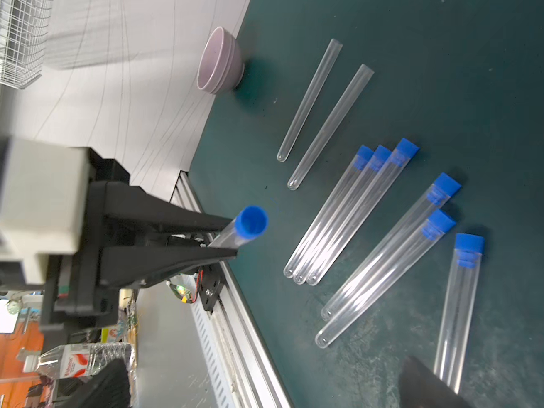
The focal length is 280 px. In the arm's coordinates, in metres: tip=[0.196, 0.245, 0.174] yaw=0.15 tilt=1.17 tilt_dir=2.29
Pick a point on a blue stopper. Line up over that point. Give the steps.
Blue stopper: at (251, 219)
Spot straight below the gripper: (454, 366)
Offset right in the image ~ -0.024 m
Offset up in the image ~ 0.065 m
Image right, in the arm's axes = (cos(yaw), sin(yaw)) = (cos(0.15), sin(0.15)) = (0.989, 0.149)
Image up, in the arm's axes = (-sin(yaw), cos(yaw)) = (-0.149, 0.989)
Move = offset right * image right + offset up * image up = -0.024 * (0.989, 0.149) + 0.065 * (-0.149, 0.989) = (-0.033, 0.061) m
New position = tip + move = (0.196, 0.245) + (-0.033, 0.061) = (0.163, 0.306) m
Distance to move = sqrt((-0.033)**2 + 0.061**2) = 0.069 m
Lined up to begin with (within 0.02 m)? 0.069 >= 0.02, so no
